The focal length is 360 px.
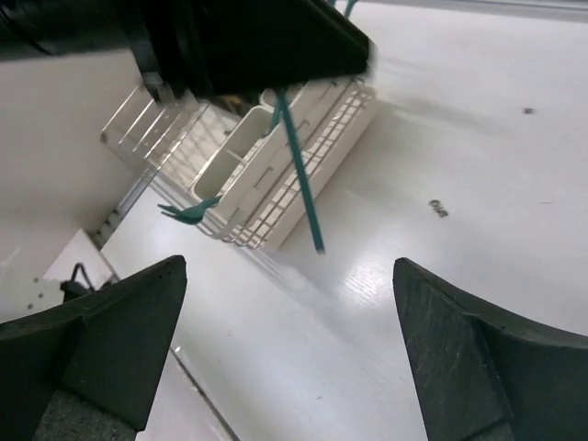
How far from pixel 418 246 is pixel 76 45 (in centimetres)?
39.5

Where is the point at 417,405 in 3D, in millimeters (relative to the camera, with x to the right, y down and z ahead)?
(123, 200, 381)

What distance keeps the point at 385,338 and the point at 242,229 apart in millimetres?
217

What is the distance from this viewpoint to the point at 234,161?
419 millimetres

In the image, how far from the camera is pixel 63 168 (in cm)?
72.7

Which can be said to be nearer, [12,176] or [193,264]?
[193,264]

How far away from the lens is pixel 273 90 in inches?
7.16

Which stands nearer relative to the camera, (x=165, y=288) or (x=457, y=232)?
(x=165, y=288)

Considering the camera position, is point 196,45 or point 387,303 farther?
point 387,303

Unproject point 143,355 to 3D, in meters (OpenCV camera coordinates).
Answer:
(-0.049, 0.042, 0.110)

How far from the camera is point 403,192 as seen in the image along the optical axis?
1.598 feet

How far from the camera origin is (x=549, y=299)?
365 millimetres

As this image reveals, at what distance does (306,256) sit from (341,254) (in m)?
0.053

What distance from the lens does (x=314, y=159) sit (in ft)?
1.659

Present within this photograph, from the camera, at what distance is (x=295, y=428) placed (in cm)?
42.9

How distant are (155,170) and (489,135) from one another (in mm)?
593

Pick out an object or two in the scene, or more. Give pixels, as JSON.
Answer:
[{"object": "utensil", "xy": [299, 170]}]

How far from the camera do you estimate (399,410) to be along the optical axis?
38.7 cm
